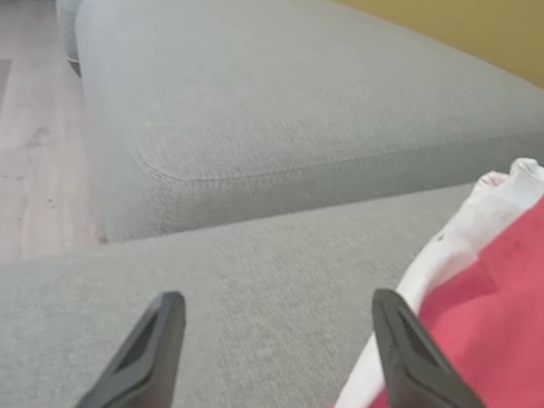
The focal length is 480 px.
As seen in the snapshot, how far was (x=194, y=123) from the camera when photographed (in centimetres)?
47.9

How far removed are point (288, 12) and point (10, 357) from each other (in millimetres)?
805

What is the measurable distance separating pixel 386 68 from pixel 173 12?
0.434m

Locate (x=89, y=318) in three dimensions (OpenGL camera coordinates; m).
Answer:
(-0.083, -0.052, -0.210)

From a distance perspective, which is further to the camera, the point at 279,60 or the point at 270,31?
the point at 270,31

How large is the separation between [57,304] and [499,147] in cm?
47.1

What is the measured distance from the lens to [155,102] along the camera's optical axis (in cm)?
53.0

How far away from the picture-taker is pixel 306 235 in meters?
0.273

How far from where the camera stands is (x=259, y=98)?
20.18 inches

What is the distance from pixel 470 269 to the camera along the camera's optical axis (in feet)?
0.718

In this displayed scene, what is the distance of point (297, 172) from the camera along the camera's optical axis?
446 mm

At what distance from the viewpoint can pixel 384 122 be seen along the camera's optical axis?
498 mm

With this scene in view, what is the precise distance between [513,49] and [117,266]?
69.6 cm

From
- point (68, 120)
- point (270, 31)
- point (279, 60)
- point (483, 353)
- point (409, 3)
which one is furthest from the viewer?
point (68, 120)

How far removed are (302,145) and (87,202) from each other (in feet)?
2.268

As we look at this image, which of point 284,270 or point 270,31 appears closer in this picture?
point 284,270

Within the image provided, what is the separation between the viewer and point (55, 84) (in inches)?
65.76

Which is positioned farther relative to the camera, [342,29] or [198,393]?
[342,29]

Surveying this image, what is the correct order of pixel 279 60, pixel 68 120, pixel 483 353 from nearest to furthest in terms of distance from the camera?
pixel 483 353 < pixel 279 60 < pixel 68 120

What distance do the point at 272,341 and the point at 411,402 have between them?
0.396 ft

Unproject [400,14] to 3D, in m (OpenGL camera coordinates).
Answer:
(0.253, 0.369, -0.976)

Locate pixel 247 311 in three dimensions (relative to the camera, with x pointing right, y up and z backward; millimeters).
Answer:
(-11, -49, -211)

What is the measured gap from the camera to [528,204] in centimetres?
26.6
